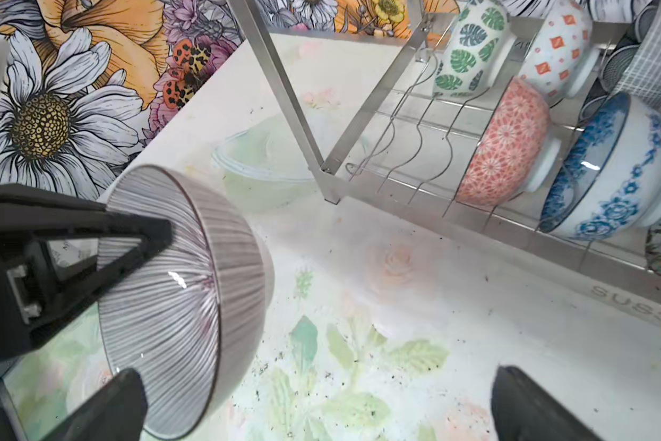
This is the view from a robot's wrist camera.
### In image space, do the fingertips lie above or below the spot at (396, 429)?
Above.

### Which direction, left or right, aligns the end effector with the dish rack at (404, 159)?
Right.

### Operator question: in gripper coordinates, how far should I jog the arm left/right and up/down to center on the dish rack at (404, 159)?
11.6 cm to the right, then 9.4 cm down.

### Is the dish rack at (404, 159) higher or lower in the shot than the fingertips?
Higher.

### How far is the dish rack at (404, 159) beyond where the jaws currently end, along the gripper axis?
36.2 cm.

